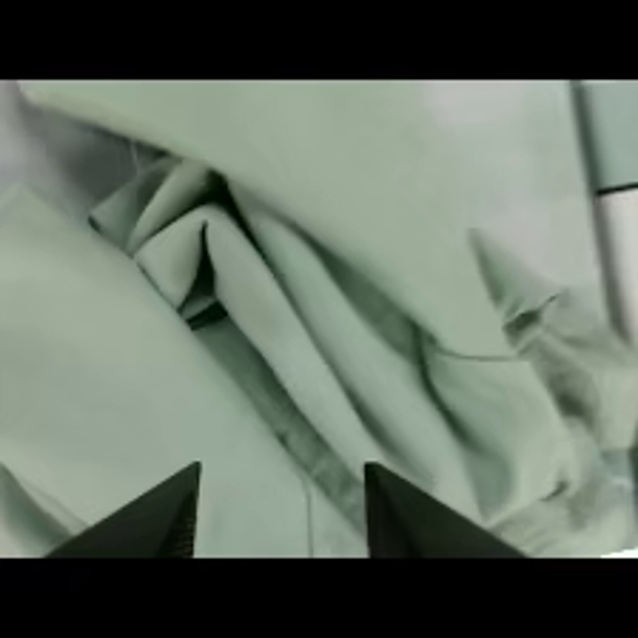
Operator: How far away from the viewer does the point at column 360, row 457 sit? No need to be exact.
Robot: It's roughly 271 millimetres from the lens.
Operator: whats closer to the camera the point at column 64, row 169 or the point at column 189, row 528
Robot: Should be the point at column 189, row 528.
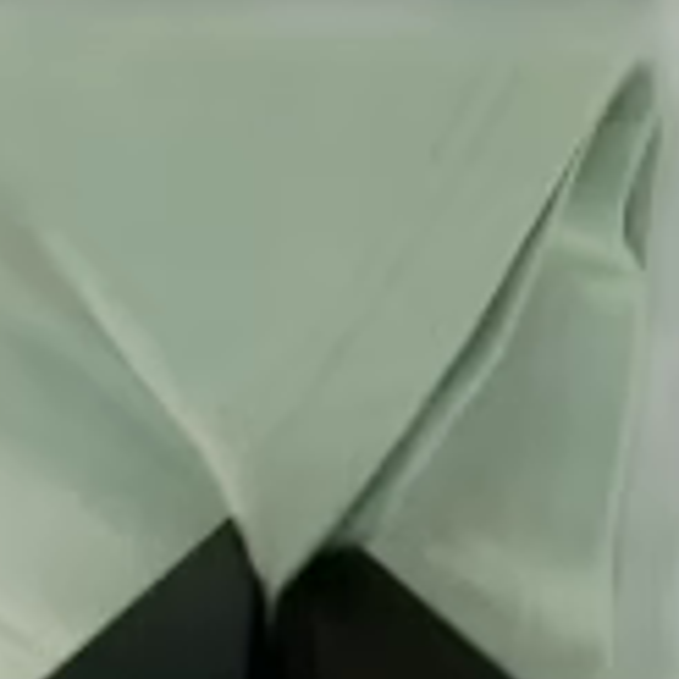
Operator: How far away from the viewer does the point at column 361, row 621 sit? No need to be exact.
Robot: It's roughly 150 millimetres from the lens.
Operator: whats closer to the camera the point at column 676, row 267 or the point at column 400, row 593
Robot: Should be the point at column 400, row 593.
